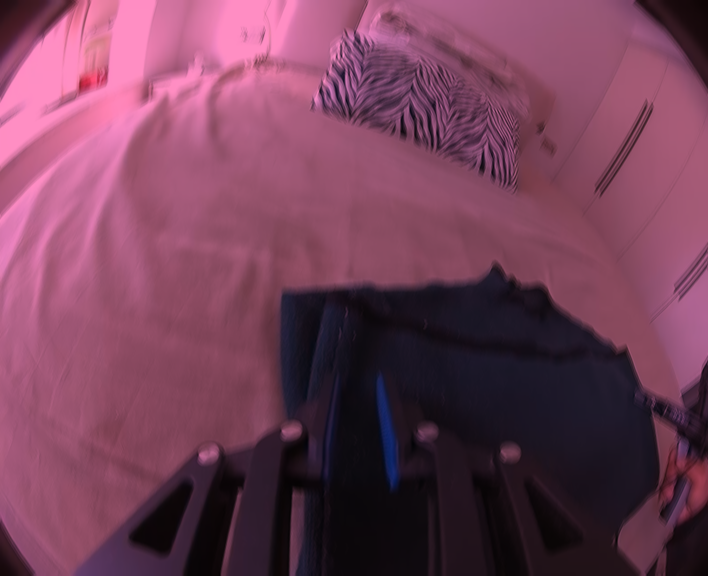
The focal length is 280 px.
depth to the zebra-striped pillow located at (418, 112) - 22.3 inches
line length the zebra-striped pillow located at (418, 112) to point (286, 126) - 14.2 inches
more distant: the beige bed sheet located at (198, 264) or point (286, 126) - Point (286, 126)
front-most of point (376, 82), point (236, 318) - Point (236, 318)
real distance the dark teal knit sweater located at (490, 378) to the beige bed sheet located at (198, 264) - 8.5 inches
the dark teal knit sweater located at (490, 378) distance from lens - 6.7 inches
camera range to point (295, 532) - 3.4 inches
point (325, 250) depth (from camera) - 8.7 inches
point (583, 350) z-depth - 9.6 inches
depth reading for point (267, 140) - 13.1 inches
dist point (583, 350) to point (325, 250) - 12.8 inches
